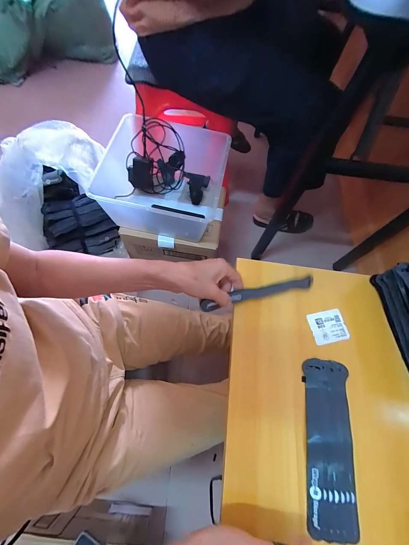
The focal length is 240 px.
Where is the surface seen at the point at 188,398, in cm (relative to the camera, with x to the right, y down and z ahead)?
(-3.3, 25.0, 47.3)

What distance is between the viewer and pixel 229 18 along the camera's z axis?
0.544m

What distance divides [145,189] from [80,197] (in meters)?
0.225

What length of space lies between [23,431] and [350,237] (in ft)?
4.166

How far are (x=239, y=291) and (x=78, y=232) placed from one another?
0.538 metres

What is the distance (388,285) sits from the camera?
0.401 metres

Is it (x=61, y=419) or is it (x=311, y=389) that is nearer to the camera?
(x=61, y=419)

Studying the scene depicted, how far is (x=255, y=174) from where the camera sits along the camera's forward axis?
1240 mm

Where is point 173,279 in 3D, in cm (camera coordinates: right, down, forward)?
(-4.1, 1.0, 31.2)

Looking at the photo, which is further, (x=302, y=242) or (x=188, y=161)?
(x=302, y=242)

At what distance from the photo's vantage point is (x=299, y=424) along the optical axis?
333mm

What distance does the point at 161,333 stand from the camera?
0.508 metres

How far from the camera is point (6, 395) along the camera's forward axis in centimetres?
21.2

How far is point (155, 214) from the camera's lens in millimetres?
544

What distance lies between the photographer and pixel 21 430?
0.225 metres

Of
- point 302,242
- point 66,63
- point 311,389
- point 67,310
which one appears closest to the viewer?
point 311,389

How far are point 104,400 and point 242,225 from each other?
108.1 centimetres

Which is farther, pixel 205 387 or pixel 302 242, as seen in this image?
pixel 302 242

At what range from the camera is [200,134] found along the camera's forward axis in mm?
684

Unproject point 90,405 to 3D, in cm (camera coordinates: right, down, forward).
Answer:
(-16.6, 19.3, 34.6)

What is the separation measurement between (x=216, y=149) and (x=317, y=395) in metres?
0.651

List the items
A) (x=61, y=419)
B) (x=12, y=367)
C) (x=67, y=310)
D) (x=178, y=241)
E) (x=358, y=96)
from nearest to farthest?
(x=12, y=367) < (x=61, y=419) < (x=67, y=310) < (x=358, y=96) < (x=178, y=241)

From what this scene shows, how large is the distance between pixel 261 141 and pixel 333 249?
73.9cm
